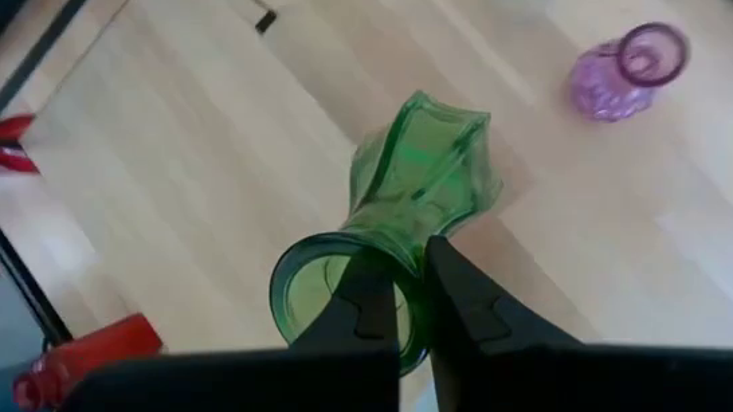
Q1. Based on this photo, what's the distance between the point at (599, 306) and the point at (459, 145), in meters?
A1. around 0.302 m

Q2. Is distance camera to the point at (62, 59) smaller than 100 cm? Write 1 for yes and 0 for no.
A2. 1

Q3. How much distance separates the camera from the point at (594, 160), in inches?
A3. around 14.4 in

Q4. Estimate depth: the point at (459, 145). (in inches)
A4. around 5.7 in

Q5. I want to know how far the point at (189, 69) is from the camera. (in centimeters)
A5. around 28.9 cm

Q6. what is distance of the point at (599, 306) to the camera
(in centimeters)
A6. around 37.2 cm

